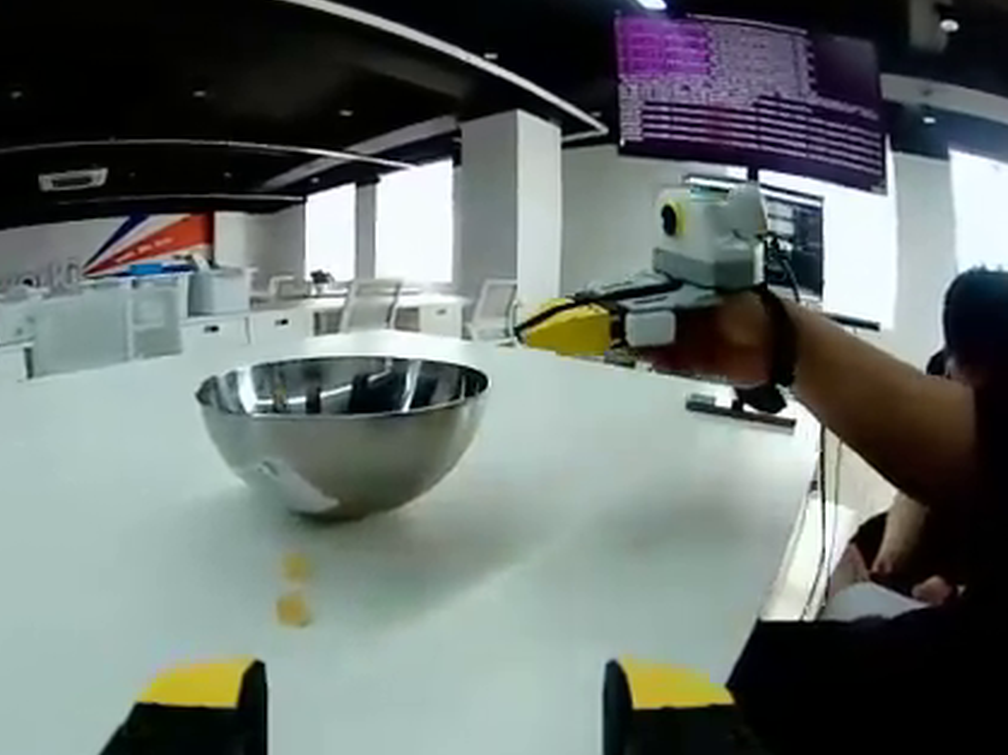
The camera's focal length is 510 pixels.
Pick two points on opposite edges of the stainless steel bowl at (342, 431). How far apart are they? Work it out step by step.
Real size ≈ 15.5 cm
Edge pixels: (212, 437), (470, 437)
Apparent size = 470 - 212 = 258 px
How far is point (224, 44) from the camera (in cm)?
260.4
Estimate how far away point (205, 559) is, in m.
0.279
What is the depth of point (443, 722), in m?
0.173
